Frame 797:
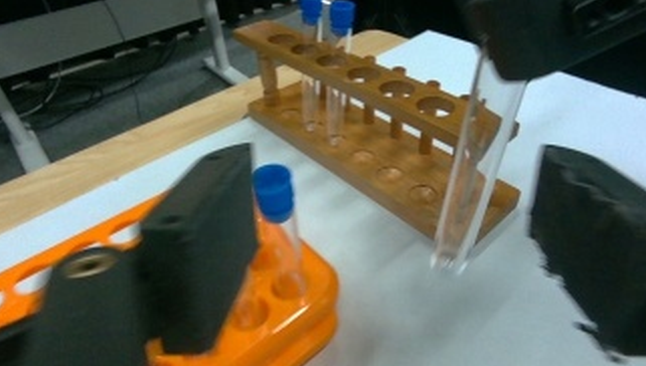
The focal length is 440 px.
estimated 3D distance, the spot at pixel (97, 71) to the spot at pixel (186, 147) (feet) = 6.1
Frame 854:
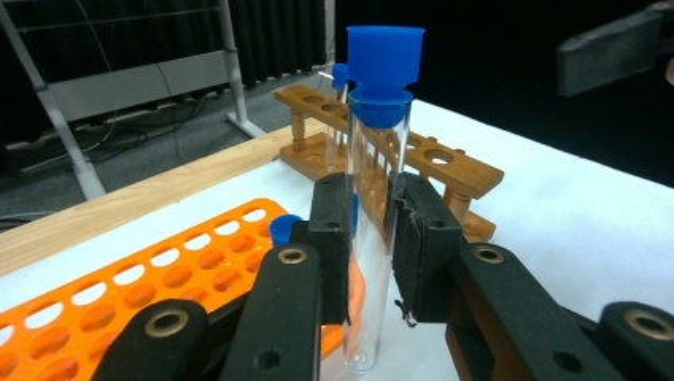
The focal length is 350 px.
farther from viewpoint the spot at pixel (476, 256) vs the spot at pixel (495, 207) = spot at pixel (495, 207)
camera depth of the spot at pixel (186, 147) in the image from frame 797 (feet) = 1.3
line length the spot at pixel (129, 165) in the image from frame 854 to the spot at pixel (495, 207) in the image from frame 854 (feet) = 5.4
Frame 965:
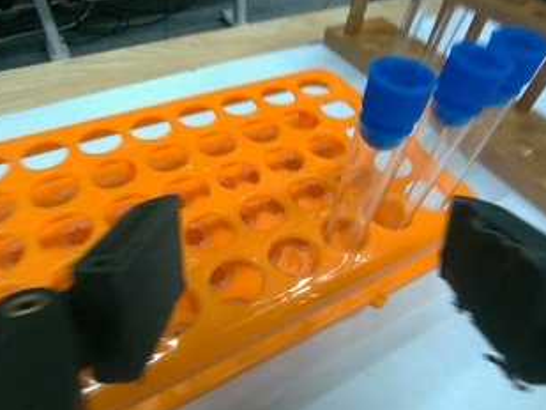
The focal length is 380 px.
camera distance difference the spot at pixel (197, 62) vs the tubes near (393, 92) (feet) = 0.9
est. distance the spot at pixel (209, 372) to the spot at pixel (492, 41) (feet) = 0.4
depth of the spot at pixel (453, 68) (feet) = 0.3
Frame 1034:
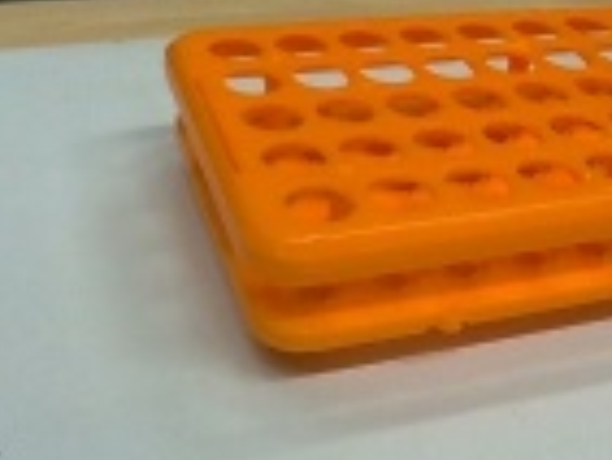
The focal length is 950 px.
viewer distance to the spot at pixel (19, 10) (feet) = 1.6
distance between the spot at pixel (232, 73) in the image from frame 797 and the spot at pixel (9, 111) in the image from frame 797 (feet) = 2.5
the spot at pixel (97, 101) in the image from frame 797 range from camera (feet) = 5.8
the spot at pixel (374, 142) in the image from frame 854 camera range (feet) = 0.2
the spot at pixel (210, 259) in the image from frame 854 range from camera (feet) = 0.8
